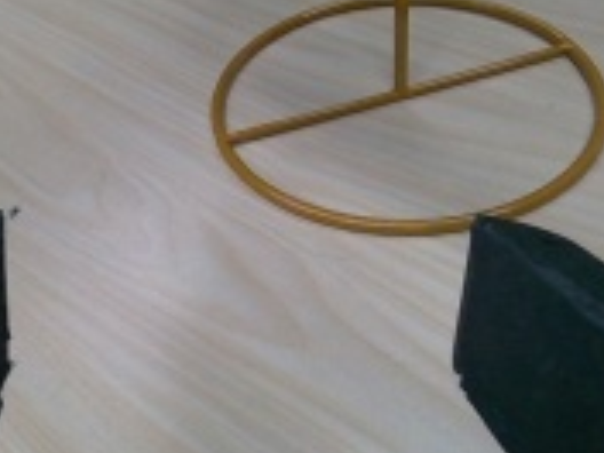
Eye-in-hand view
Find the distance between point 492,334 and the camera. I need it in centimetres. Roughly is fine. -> I'd estimate 10 cm.
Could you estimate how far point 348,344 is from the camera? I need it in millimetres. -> Its depth is about 246 mm.
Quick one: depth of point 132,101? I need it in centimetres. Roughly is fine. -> I'd estimate 34 cm.
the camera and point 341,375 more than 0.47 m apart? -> No.
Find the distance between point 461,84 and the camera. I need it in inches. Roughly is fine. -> Somewhere near 13 in.
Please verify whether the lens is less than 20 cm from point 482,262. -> Yes.
